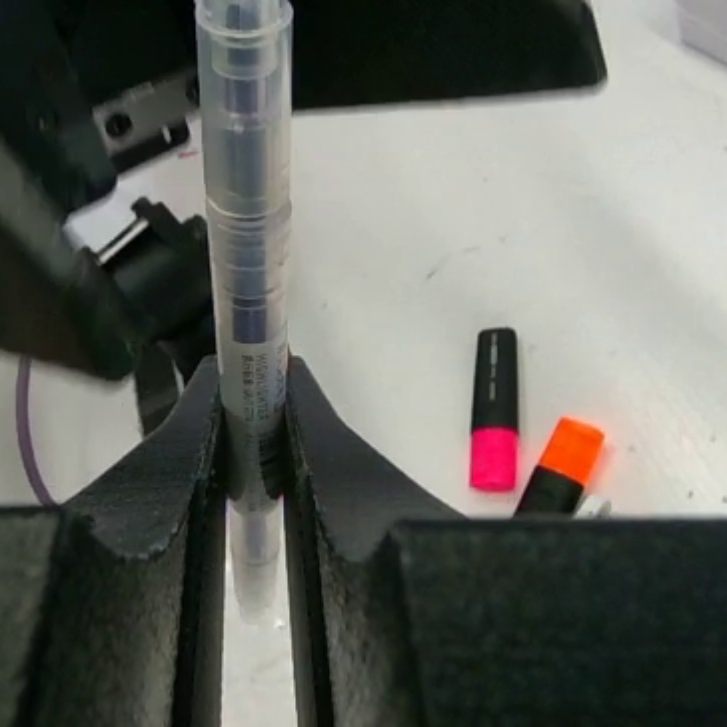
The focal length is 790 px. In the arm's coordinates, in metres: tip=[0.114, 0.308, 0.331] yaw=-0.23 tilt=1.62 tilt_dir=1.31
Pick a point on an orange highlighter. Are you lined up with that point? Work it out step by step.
Orange highlighter: pixel (558, 482)
Going straight down, the gripper lands at: (569, 721)
Gap right in the picture ≈ 0.024 m
Gap up in the picture ≈ 0.107 m
Picture right, in the arm's axes = (cos(yaw), sin(yaw)) = (cos(-0.23), sin(-0.23)) = (0.974, -0.228)
Picture up, in the arm's axes = (-sin(yaw), cos(yaw)) = (0.228, 0.974)
Move = gap right * picture right + gap up * picture up = 0.024 * (0.974, -0.228) + 0.107 * (0.228, 0.974) = (0.048, 0.099) m
New position = tip + move = (0.114, 0.308) + (0.048, 0.099) = (0.162, 0.407) m
Distance to move = sqrt(0.048^2 + 0.099^2) = 0.110 m
Lined up (within 0.02 m)? 0.110 >= 0.02, so no
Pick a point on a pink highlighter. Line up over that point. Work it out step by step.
Pink highlighter: pixel (496, 392)
Going straight down, the gripper lands at: (569, 721)
Gap right in the picture ≈ 0.004 m
Gap up in the picture ≈ 0.169 m
Picture right, in the arm's axes = (cos(yaw), sin(yaw)) = (cos(-0.23), sin(-0.23)) = (0.974, -0.228)
Picture up, in the arm's axes = (-sin(yaw), cos(yaw)) = (0.228, 0.974)
Move = gap right * picture right + gap up * picture up = 0.004 * (0.974, -0.228) + 0.169 * (0.228, 0.974) = (0.042, 0.164) m
New position = tip + move = (0.114, 0.308) + (0.042, 0.164) = (0.156, 0.472) m
Distance to move = sqrt(0.042^2 + 0.164^2) = 0.169 m
Lined up already (within 0.02 m)? 0.169 >= 0.02, so no
